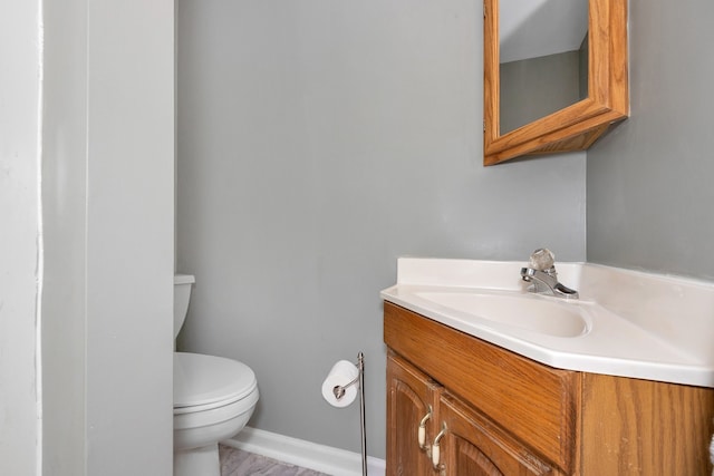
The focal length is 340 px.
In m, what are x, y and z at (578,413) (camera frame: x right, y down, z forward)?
(0.29, 0.23, 0.44)

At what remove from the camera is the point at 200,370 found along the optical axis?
3.94ft

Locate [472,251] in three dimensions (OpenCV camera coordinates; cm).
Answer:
(41, 5, 120)

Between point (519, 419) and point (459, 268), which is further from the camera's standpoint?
point (459, 268)

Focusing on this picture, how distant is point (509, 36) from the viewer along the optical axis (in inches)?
42.8

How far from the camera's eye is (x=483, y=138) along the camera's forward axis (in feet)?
3.87

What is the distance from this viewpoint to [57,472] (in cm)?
49

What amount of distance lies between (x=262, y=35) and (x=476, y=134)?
1.03 metres

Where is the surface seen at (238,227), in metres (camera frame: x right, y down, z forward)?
(-0.54, -0.05, 1.54)

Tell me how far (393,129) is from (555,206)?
623 millimetres

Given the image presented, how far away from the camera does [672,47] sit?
624 millimetres

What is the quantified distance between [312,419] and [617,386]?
1.23 meters

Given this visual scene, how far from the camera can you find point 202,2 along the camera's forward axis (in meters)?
1.61

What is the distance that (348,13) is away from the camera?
4.43ft

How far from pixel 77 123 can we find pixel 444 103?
1084mm

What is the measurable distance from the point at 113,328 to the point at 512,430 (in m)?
0.64

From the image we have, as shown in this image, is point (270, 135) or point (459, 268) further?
point (270, 135)

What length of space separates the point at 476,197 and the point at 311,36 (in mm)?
944

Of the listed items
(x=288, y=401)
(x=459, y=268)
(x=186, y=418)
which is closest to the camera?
(x=186, y=418)

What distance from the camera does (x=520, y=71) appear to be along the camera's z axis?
108 cm

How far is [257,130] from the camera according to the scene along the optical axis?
4.96 ft

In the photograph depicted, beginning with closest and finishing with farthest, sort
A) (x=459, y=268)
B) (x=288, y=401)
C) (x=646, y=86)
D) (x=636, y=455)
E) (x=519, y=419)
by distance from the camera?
(x=636, y=455)
(x=519, y=419)
(x=646, y=86)
(x=459, y=268)
(x=288, y=401)
